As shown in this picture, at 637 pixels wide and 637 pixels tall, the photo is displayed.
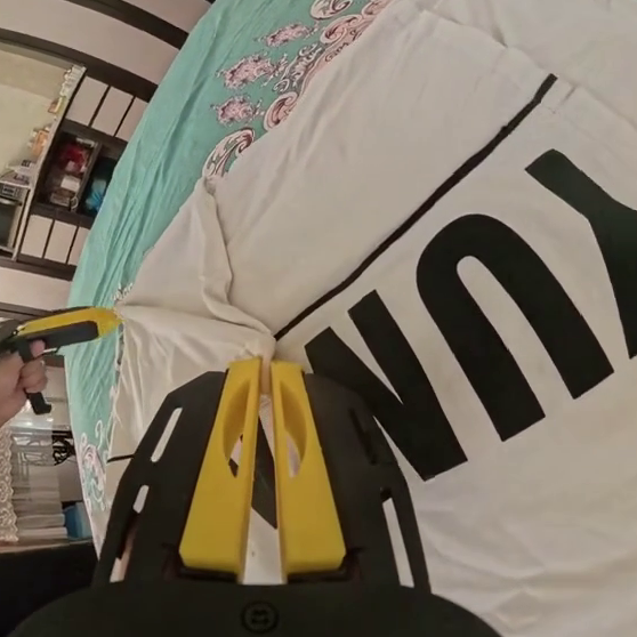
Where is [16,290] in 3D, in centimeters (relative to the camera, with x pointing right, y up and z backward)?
(-255.2, 35.9, -195.4)

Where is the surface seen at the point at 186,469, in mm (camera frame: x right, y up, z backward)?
(-32, -37, -68)

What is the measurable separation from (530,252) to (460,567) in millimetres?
130

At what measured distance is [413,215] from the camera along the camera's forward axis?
151mm

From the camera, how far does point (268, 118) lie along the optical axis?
25.4 cm

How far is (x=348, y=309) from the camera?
0.161 metres

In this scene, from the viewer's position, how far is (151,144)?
1.536ft

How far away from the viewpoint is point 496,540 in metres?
0.098

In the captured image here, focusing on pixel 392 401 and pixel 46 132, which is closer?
pixel 392 401

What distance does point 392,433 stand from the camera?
134mm

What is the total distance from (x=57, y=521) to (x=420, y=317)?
208.5 centimetres

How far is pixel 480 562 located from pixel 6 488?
2162 millimetres

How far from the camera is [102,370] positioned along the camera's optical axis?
39.2cm

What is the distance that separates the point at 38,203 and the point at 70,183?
0.315 m

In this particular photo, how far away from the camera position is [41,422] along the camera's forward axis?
1579 mm

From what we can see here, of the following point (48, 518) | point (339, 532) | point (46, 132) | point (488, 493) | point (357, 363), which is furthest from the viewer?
point (46, 132)

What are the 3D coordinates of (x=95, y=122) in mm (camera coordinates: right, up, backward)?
(-1572, 1575, -1810)

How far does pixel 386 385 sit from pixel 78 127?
2.819 meters

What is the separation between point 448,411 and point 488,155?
118 millimetres

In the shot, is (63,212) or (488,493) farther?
(63,212)

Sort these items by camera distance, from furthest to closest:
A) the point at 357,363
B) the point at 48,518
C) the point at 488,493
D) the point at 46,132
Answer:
the point at 46,132
the point at 48,518
the point at 357,363
the point at 488,493

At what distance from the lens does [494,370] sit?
0.116 m
